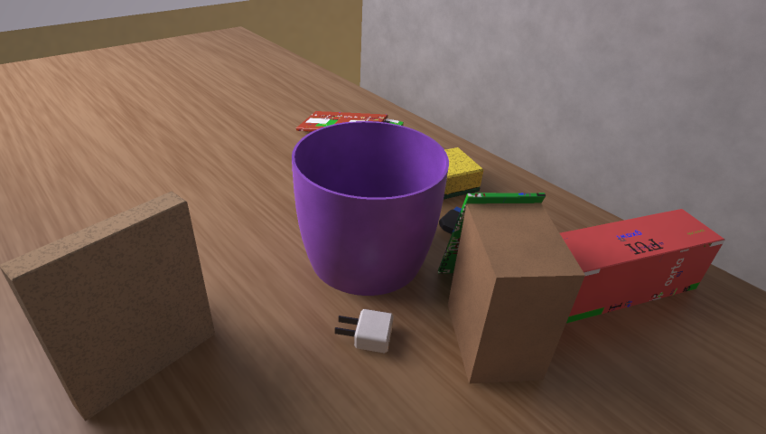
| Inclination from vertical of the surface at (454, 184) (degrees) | 0 |
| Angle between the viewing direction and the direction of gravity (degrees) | 54 |
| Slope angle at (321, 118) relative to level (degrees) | 9 |
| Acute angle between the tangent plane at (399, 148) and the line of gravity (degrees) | 1 |
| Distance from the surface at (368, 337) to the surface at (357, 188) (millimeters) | 177 |
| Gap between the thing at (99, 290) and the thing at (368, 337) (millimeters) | 96 |
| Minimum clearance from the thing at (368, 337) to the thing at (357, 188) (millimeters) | 26 |
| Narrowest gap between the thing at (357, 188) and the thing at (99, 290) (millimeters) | 92 |
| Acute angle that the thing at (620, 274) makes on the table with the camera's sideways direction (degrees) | 20 |
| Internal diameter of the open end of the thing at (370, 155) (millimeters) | 128 |
